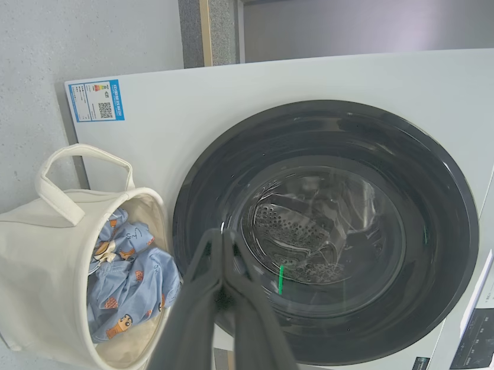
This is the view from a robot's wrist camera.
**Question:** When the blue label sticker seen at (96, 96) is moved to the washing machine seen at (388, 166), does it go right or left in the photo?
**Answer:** Right

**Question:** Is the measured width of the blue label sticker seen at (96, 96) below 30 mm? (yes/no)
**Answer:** No

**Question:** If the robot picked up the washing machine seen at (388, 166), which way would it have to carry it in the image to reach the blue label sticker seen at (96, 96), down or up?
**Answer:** Up

